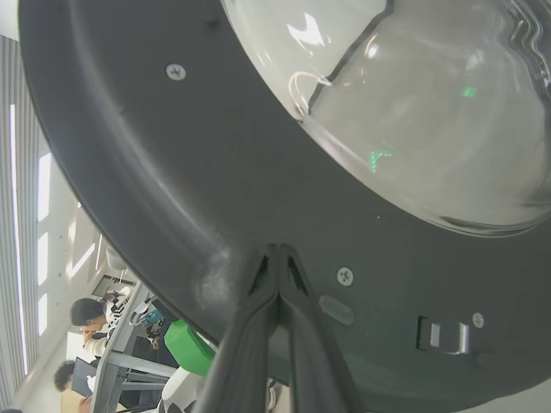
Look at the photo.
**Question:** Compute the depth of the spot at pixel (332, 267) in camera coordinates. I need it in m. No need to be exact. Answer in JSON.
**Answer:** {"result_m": 0.12}

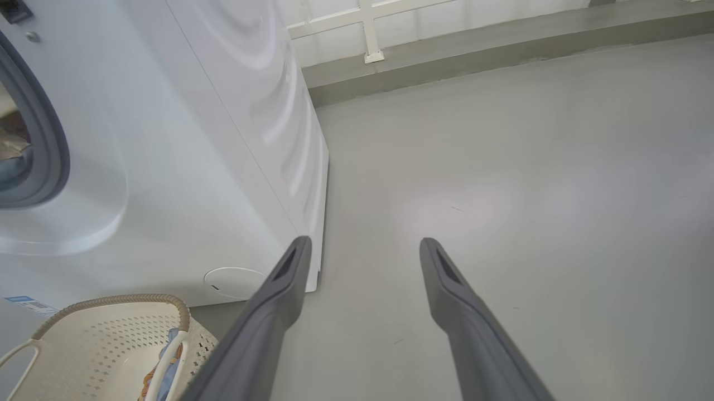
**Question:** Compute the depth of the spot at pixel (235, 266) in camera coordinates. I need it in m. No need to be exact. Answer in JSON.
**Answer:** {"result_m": 0.40}

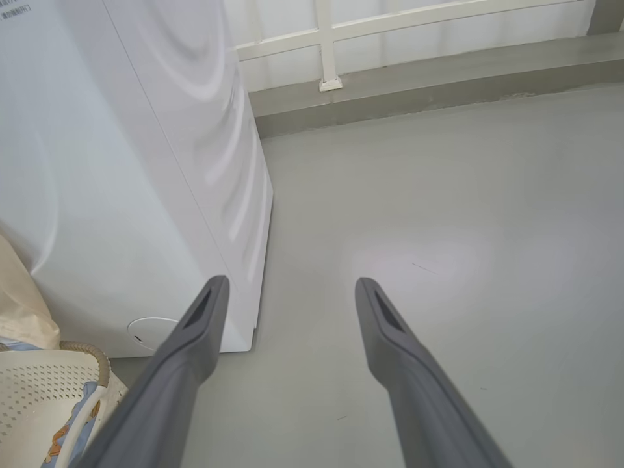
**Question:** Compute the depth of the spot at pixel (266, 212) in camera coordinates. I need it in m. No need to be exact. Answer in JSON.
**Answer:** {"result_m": 0.66}

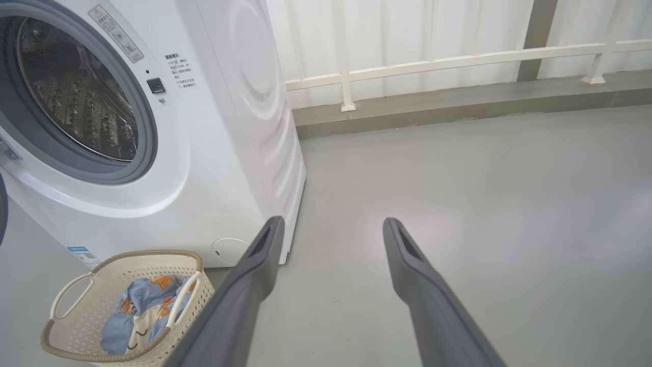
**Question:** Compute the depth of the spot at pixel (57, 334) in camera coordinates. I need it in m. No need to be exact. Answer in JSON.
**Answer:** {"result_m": 0.45}

